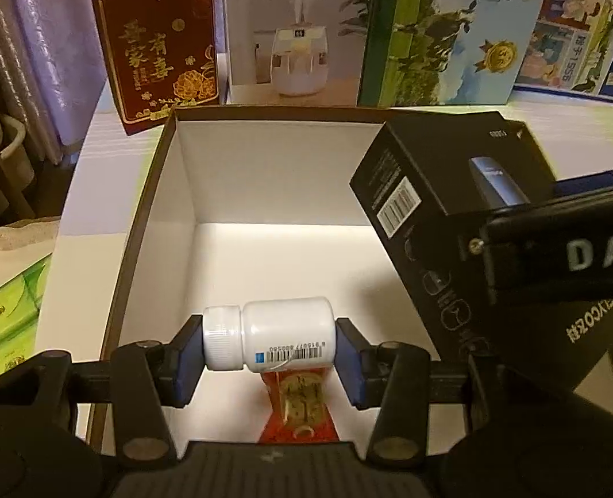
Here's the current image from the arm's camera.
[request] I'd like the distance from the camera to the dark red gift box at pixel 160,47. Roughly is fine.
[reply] Estimated at 34 cm.
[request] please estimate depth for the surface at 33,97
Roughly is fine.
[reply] Somewhere near 116 cm.
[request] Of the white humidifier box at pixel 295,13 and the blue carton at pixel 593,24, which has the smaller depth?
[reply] The white humidifier box, I think.
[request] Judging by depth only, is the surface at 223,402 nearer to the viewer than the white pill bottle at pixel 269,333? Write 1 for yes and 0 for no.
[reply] 0
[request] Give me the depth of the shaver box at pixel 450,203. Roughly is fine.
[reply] The camera is 15 cm from the shaver box at pixel 450,203.
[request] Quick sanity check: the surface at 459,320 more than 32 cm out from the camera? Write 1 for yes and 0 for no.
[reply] 0
